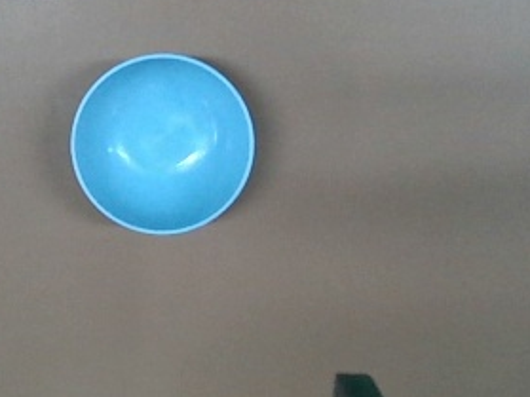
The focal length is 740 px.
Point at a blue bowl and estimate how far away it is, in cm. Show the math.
Position in the image: (162, 145)
Opposite edges: (71, 144), (255, 144)
Size in the image = 255 − 71 = 184 px
Physical size ≈ 13.7 cm
Distance = focal length × physical size ÷ size in the image = 740 × 13.7 ÷ 184 = 55.1 cm
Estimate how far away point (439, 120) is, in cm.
58.6
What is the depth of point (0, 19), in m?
0.586
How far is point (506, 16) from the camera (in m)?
0.572
